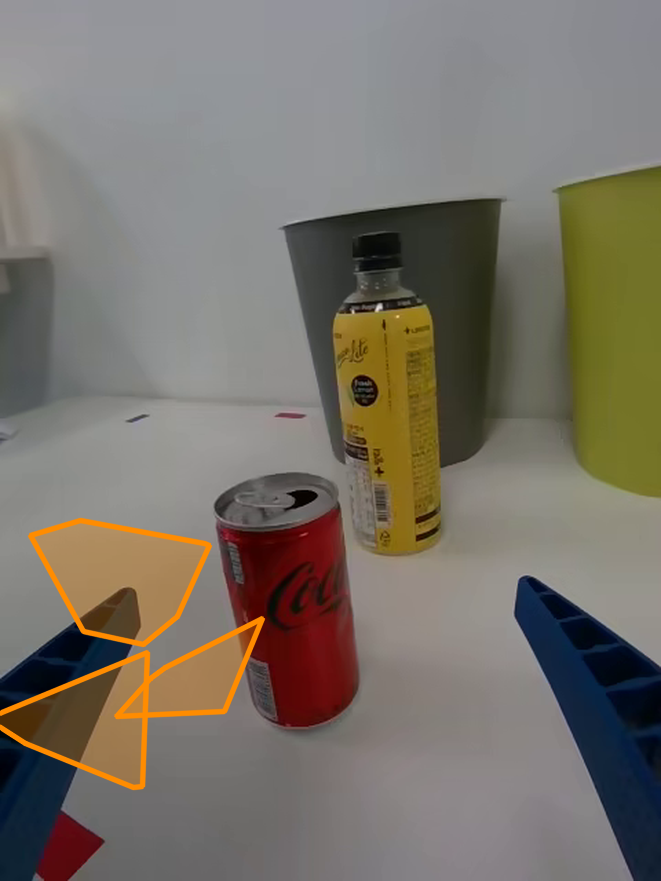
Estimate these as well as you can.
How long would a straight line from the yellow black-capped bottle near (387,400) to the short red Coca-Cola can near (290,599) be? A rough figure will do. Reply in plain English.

approx 154 millimeters

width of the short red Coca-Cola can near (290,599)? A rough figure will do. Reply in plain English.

About 50 millimeters, judging by the image.

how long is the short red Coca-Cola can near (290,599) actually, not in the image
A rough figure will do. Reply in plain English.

Best guess, 113 millimeters.

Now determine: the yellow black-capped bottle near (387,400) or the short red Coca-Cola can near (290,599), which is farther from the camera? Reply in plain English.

The more distant is the yellow black-capped bottle.

